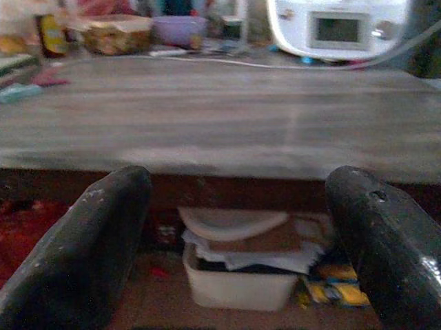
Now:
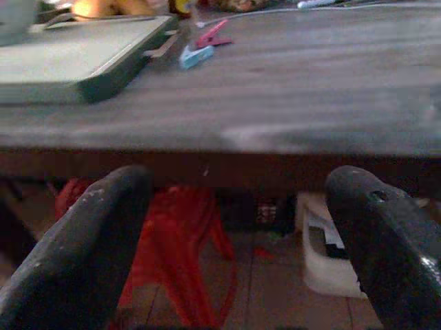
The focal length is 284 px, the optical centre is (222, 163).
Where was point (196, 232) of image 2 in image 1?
hidden
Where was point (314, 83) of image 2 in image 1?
[88, 119]
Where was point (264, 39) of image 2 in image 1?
[95, 81]
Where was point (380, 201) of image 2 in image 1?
on the gripper
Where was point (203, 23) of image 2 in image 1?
[59, 64]
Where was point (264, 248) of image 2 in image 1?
[161, 267]
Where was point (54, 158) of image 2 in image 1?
out of view
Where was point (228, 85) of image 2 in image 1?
[24, 118]
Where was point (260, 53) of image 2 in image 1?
[78, 93]
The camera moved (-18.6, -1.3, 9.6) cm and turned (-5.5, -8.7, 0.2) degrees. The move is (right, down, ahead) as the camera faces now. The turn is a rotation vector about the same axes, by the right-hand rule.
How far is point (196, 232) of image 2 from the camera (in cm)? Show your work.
In image 1: hidden, so can't triangulate
Estimated depth ≈ 49.6 cm
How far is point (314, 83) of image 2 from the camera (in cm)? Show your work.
In image 1: (88, 119)
Lens distortion: small
With the camera's turn undone = (88, 119) rotated by (5.5, 8.7, -0.2) degrees = (135, 94)
Disparity in x = 135 − 314 = -179 px
Pixels from centre = 135 − 222 = -87 px
Depth = (focal length × move right − pixels from centre × move ahead) ÷ disparity = (284 × (-18.6) − (-87) × 9.6) ÷ (-179) = (-5282.4 − (-835.2)) ÷ (-179) = -4447.2 ÷ (-179) = 24.8 cm
